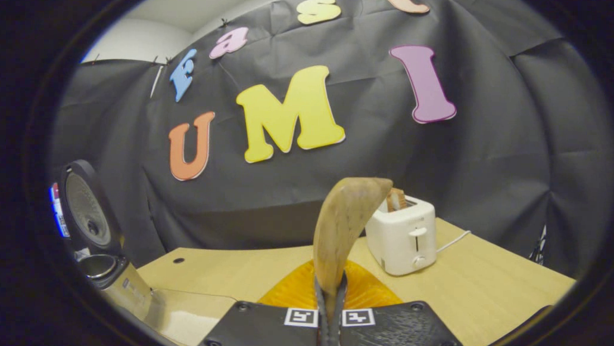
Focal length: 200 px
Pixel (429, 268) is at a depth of 33.0 centimeters.
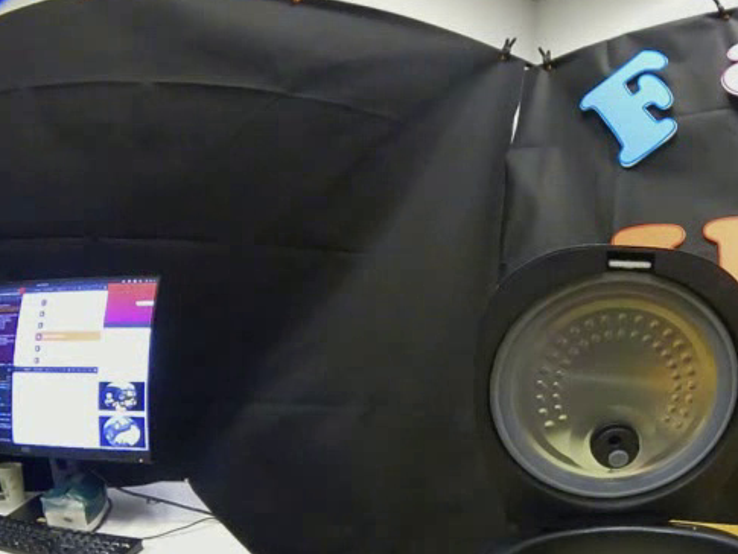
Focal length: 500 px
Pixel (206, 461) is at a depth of 86.4 centimeters.
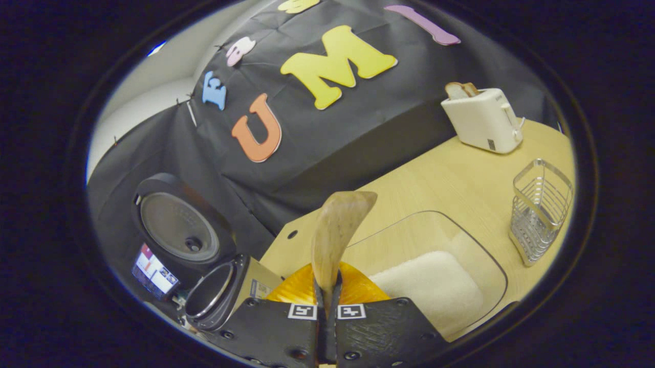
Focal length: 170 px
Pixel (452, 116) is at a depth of 32.1 centimeters.
